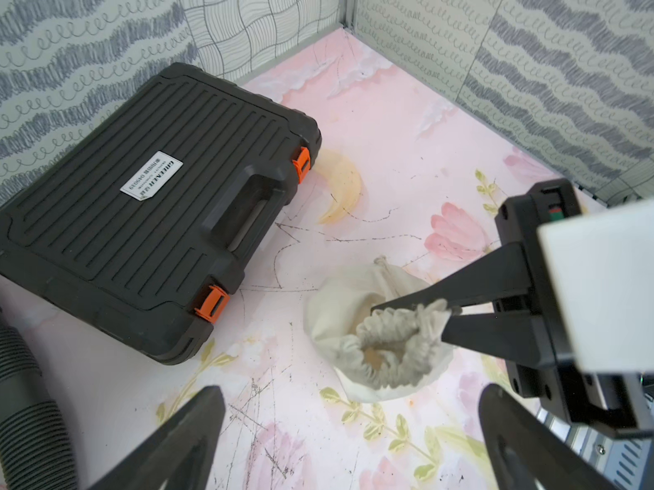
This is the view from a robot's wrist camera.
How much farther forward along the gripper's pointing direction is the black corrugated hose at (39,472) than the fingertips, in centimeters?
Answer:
~8.2 cm
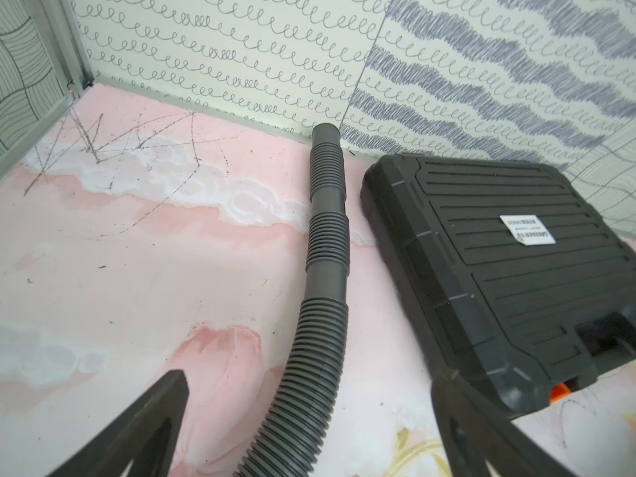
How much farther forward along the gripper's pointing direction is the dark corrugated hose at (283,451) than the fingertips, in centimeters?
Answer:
~3.5 cm
